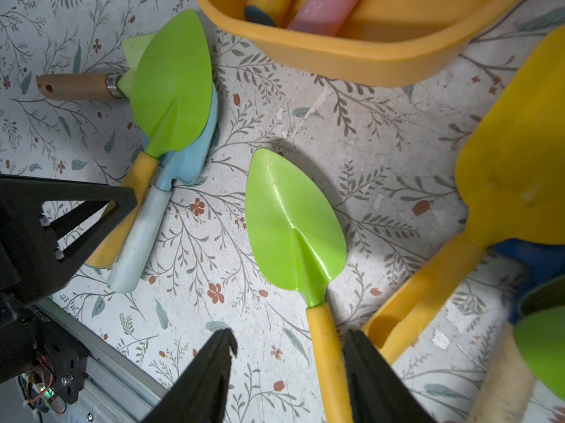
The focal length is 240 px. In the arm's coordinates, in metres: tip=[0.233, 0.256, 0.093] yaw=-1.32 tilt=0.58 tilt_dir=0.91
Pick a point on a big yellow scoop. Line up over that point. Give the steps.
Big yellow scoop: pixel (555, 147)
Where the gripper would land: (333, 281)
Offset right in the picture ≈ 0.113 m
Offset up in the picture ≈ 0.080 m
Picture right, in the arm's axes = (cos(yaw), sin(yaw)) = (cos(-1.32), sin(-1.32)) = (0.248, -0.969)
Picture up, in the arm's axes = (-sin(yaw), cos(yaw)) = (0.969, 0.248)
Move = offset right * picture right + offset up * picture up = 0.113 * (0.248, -0.969) + 0.080 * (0.969, 0.248) = (0.106, -0.090) m
Goal = tip + move = (0.233, 0.256) + (0.106, -0.090) = (0.339, 0.166) m
Length of the move = sqrt(0.106^2 + (-0.090)^2) = 0.139 m
Lined up to begin with (within 0.02 m)? 0.139 >= 0.02, so no
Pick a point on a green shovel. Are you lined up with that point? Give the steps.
Green shovel: pixel (292, 226)
Where the gripper would land: (333, 281)
Offset right in the picture ≈ -0.031 m
Offset up in the picture ≈ 0.036 m
Picture right, in the arm's axes = (cos(yaw), sin(yaw)) = (cos(-1.32), sin(-1.32)) = (0.248, -0.969)
Picture up, in the arm's axes = (-sin(yaw), cos(yaw)) = (0.969, 0.248)
Move = offset right * picture right + offset up * picture up = -0.031 * (0.248, -0.969) + 0.036 * (0.969, 0.248) = (0.027, 0.039) m
Goal = tip + move = (0.233, 0.256) + (0.027, 0.039) = (0.260, 0.295) m
Length of the move = sqrt(0.027^2 + 0.039^2) = 0.047 m
Lined up (within 0.02 m)? 0.047 >= 0.02, so no
